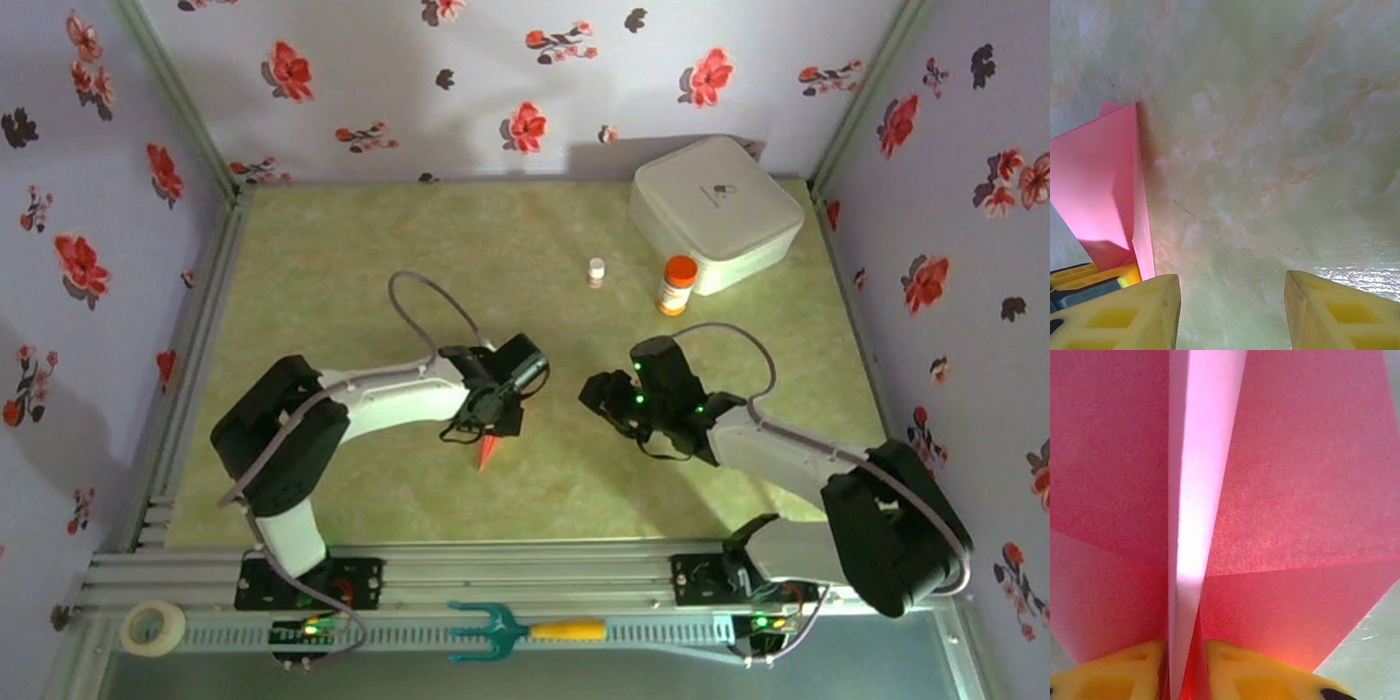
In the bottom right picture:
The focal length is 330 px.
As viewed from the wrist camera, by how much is the paper plane near (1082, 501) above or below the gripper's line?
[a] down by 38 millimeters
[b] up by 38 millimeters
[b]
Tell me whether the paper plane near (1082, 501) is left or right of the end effector.
[a] right
[b] left
[b]
How much more forward travel do the fingers need to be level with the paper plane near (1082, 501)?
10 millimeters
